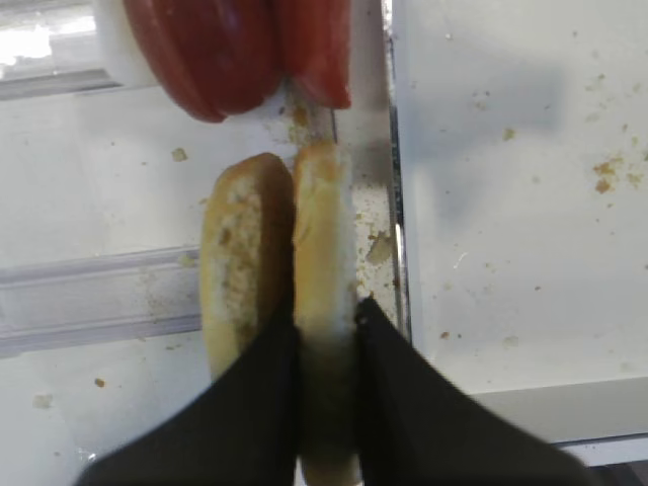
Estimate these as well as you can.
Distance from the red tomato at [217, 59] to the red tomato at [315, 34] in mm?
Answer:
28 millimeters.
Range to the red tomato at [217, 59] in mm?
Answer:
133 millimeters.
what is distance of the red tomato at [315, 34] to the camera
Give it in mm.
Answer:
125 millimeters.
